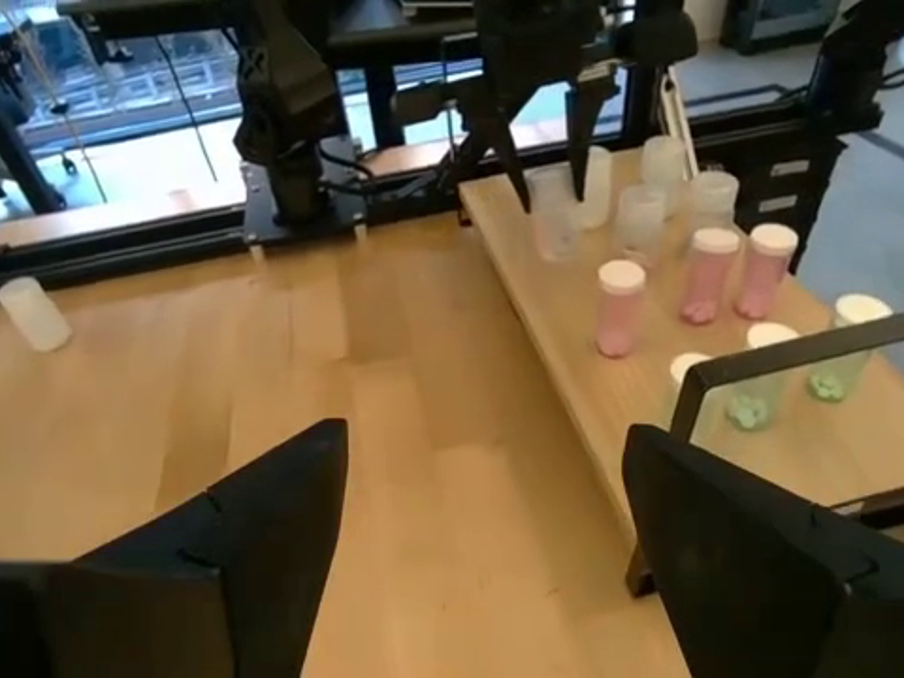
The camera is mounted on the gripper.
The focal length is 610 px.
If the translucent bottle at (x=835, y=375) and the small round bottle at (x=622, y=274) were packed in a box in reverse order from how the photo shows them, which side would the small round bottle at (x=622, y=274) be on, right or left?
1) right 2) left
1
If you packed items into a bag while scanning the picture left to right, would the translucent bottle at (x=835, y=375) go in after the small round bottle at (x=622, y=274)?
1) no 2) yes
2
